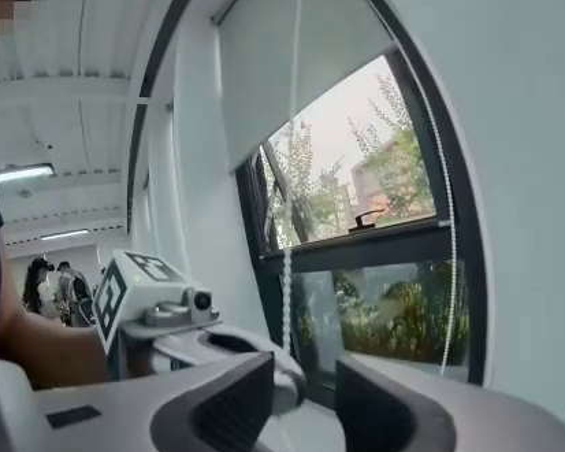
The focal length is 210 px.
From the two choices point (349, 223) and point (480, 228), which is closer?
point (480, 228)

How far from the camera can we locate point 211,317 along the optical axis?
0.580 feet

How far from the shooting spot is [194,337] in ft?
0.459

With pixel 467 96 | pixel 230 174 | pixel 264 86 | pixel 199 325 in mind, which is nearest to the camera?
pixel 199 325

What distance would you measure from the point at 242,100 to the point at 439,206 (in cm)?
78.4

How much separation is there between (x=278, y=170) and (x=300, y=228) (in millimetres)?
288

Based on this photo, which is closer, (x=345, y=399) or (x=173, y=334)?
(x=345, y=399)

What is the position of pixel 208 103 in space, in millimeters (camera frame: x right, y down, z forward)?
(-340, -560, 871)

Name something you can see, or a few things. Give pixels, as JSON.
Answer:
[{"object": "grey roller blind", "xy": [293, 49]}]

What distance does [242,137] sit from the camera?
789 mm

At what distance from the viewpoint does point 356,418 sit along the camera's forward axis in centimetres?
6.1

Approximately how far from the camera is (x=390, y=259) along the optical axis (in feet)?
1.511

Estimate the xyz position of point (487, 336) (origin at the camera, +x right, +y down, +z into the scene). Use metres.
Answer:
(0.397, 0.203, 0.250)

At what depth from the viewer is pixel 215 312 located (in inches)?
7.21

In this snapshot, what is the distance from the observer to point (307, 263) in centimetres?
68.0

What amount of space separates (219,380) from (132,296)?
0.346ft

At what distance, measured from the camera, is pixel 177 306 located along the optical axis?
15.4 cm

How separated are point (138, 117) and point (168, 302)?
8.177ft
